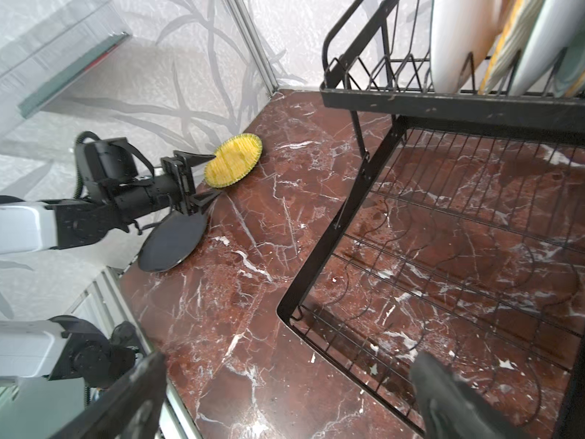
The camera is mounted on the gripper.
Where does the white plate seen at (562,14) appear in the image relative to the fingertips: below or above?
above
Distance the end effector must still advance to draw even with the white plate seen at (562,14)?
0.089 m
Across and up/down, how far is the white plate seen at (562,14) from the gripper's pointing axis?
right 0.134 m and up 0.118 m
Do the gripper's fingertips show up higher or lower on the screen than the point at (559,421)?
higher
